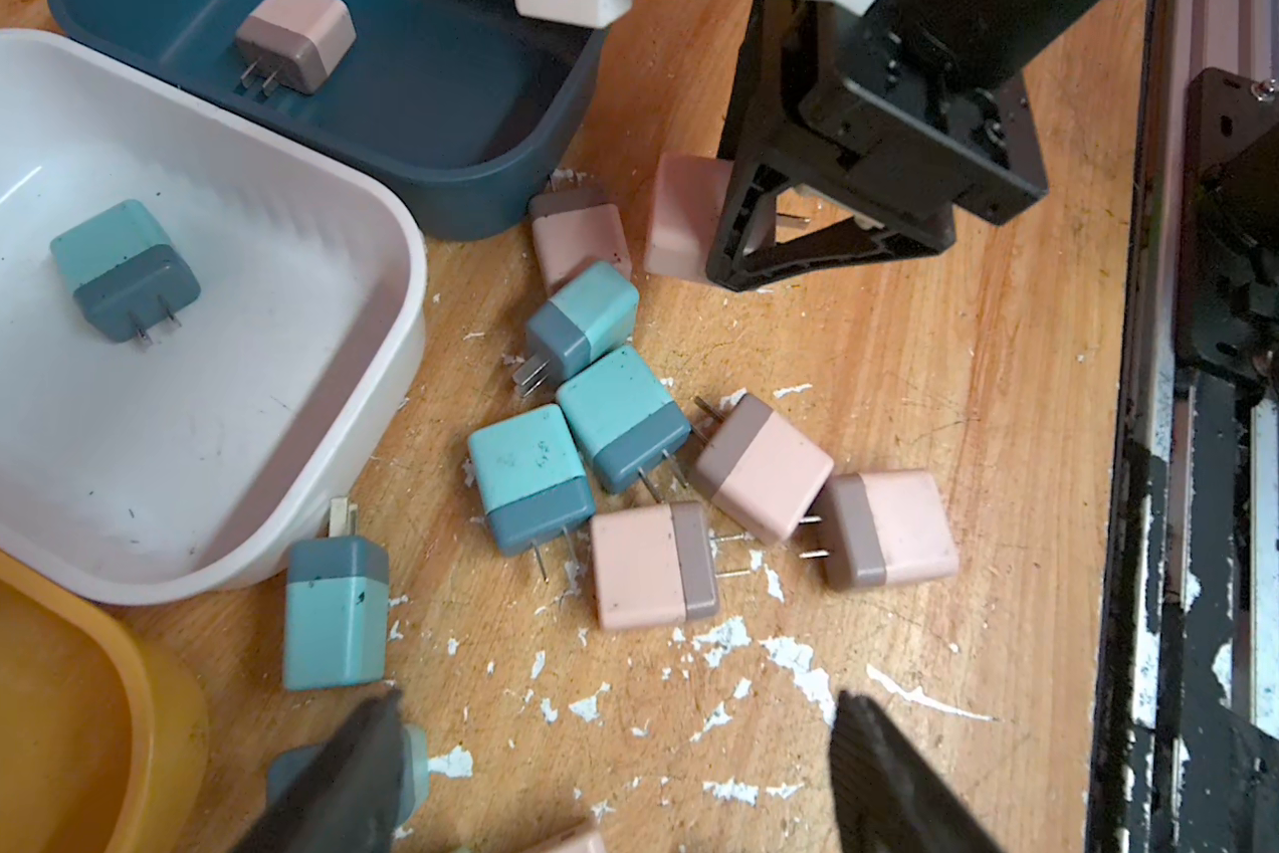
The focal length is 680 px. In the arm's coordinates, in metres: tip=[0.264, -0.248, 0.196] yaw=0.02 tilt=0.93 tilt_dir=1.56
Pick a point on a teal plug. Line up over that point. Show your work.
Teal plug: at (124, 285)
Where the gripper would land: (589, 714)
Error right in the picture: about -0.197 m
Error up in the picture: about 0.151 m
Picture right, in the arm's axes = (cos(yaw), sin(yaw)) = (cos(0.02), sin(0.02)) = (1.000, 0.020)
Picture up, in the arm's axes = (-sin(yaw), cos(yaw)) = (-0.020, 1.000)
Move = error right * picture right + error up * picture up = -0.197 * (1.000, 0.020) + 0.151 * (-0.020, 1.000) = (-0.200, 0.147) m
Target = tip + move = (0.264, -0.248) + (-0.200, 0.147) = (0.064, -0.101) m
Distance to move = sqrt((-0.200)^2 + 0.147^2) = 0.248 m
Already lined up (within 0.02 m)? 0.248 >= 0.02, so no
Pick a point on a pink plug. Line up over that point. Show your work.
Pink plug: at (292, 36)
Where the gripper would land: (589, 714)
Error right in the picture: about -0.155 m
Error up in the picture: about 0.289 m
Picture right, in the arm's axes = (cos(yaw), sin(yaw)) = (cos(0.02), sin(0.02)) = (1.000, 0.020)
Picture up, in the arm's axes = (-sin(yaw), cos(yaw)) = (-0.020, 1.000)
Move = error right * picture right + error up * picture up = -0.155 * (1.000, 0.020) + 0.289 * (-0.020, 1.000) = (-0.161, 0.286) m
Target = tip + move = (0.264, -0.248) + (-0.161, 0.286) = (0.103, 0.038) m
Distance to move = sqrt((-0.161)^2 + 0.286^2) = 0.328 m
Already lined up (within 0.02 m)? 0.328 >= 0.02, so no
